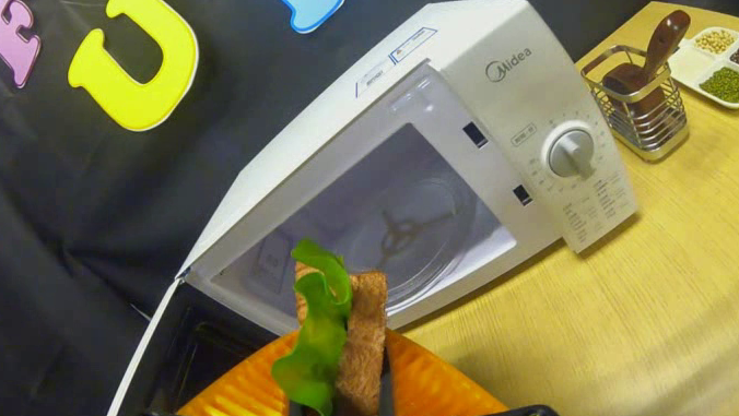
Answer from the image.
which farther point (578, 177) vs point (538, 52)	point (578, 177)
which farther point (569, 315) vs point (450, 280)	point (450, 280)
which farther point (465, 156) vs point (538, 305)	point (538, 305)
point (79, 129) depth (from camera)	58.0cm
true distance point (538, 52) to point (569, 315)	24.2cm
